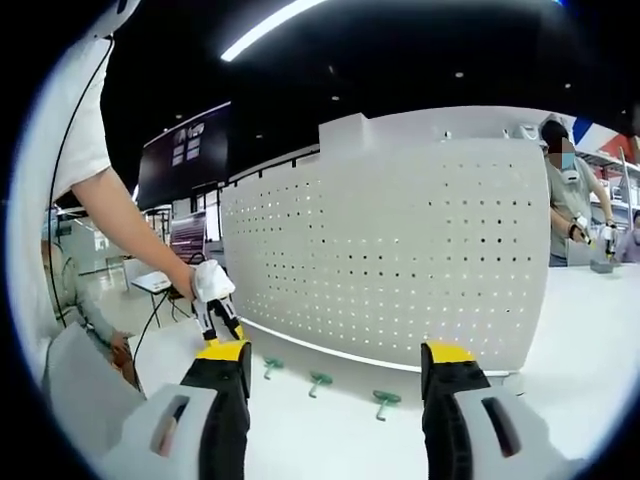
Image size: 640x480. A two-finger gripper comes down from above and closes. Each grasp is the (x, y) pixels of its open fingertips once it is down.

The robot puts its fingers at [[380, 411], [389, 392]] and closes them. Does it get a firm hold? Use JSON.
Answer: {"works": true}

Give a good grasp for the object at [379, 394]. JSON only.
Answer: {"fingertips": [[374, 385], [391, 414]]}

